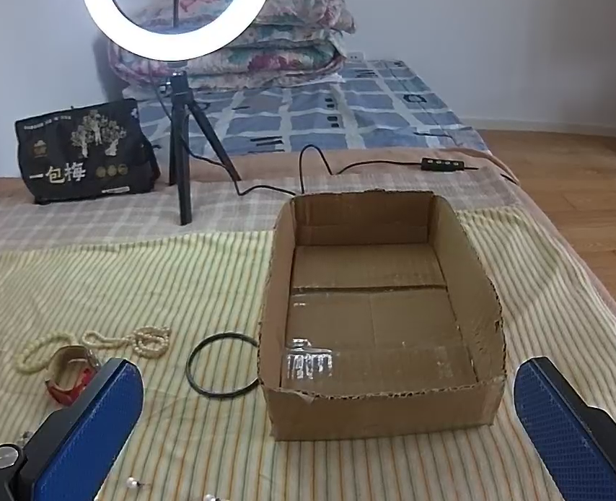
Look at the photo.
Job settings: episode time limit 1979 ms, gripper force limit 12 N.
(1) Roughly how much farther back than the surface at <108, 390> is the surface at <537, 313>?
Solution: About 29.5 cm.
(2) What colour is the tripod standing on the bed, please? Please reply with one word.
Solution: Black
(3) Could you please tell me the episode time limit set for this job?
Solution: 1979 ms
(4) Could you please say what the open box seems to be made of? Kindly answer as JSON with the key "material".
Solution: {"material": "cardboard"}
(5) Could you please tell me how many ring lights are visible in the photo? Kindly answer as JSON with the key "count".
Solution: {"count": 1}
